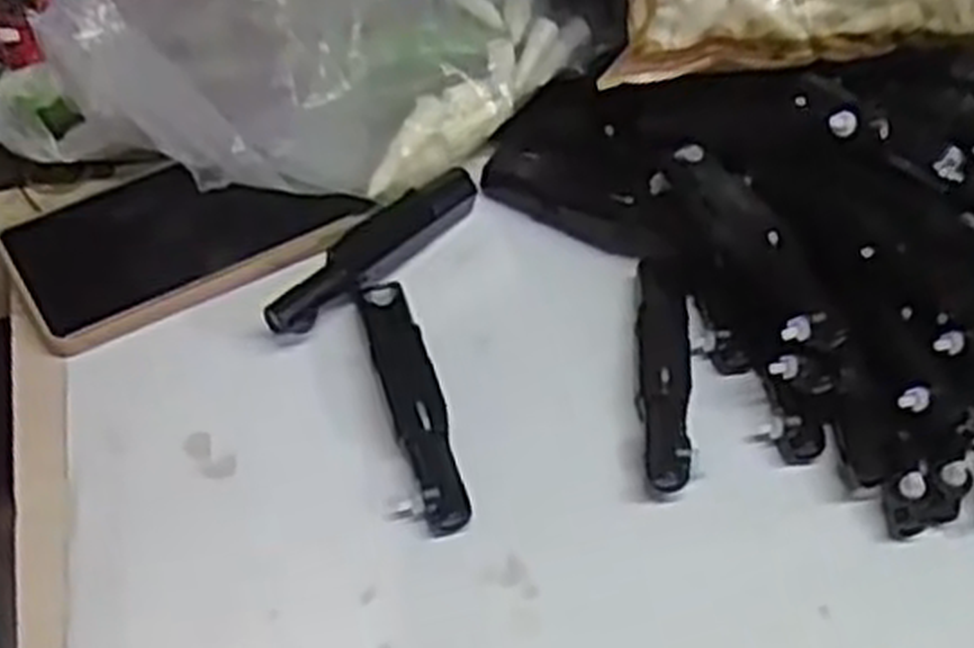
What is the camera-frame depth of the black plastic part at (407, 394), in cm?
46.5
